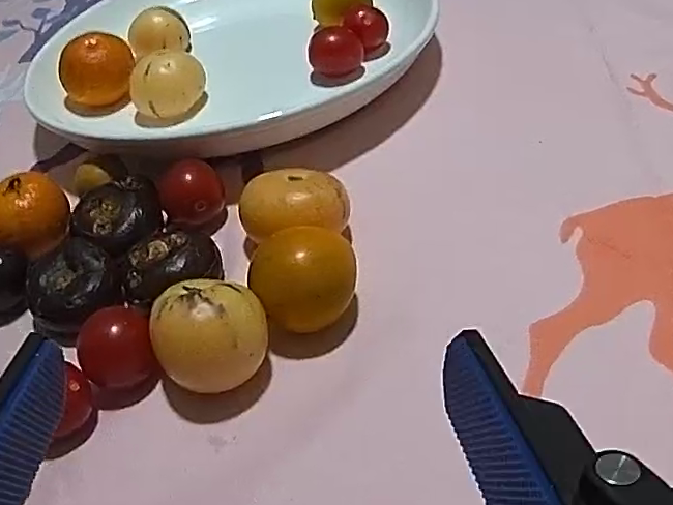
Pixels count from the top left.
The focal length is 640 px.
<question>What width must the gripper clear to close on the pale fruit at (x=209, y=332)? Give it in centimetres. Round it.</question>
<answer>4 cm.</answer>
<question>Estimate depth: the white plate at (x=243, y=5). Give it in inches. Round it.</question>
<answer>18 in.</answer>
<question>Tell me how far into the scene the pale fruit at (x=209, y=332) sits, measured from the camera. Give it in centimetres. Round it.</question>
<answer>19 cm.</answer>
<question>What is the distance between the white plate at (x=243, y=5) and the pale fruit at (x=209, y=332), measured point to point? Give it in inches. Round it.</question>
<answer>13 in.</answer>
